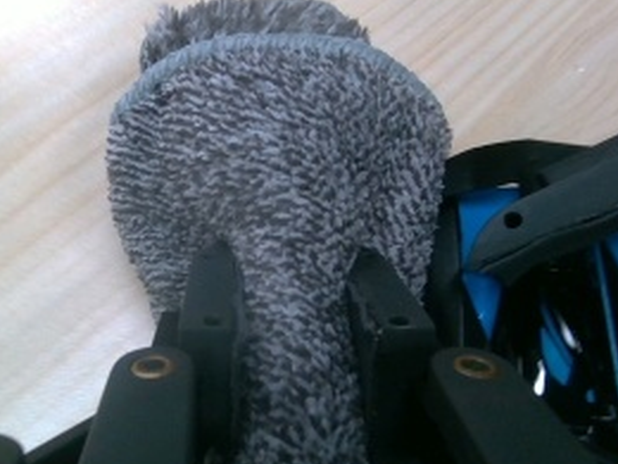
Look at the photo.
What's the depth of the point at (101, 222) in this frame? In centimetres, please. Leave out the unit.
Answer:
13.0
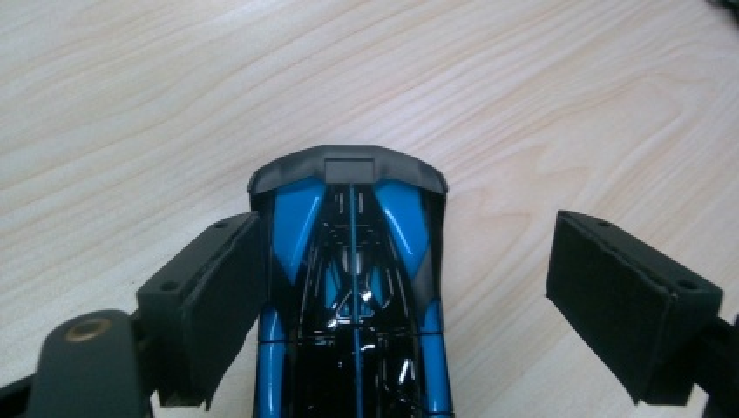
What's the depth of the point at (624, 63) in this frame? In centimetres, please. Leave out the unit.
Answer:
20.6
